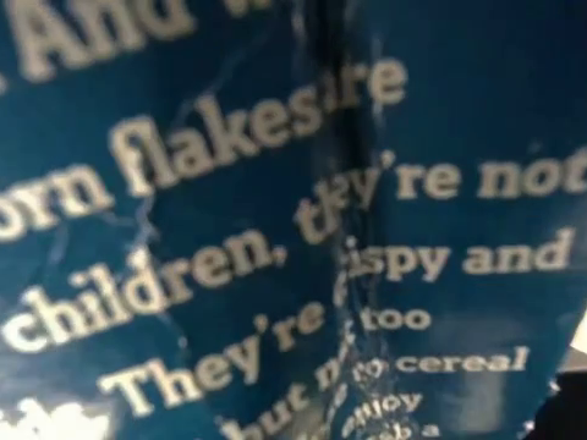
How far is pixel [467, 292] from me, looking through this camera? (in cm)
6.0 cm

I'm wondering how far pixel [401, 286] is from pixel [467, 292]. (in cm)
1.0 cm

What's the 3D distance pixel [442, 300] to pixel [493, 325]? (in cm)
0.9 cm

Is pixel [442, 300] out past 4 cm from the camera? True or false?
True

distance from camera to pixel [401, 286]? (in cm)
6.1 cm

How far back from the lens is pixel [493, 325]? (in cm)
6.2 cm

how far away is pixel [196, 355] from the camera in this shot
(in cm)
5.2 cm

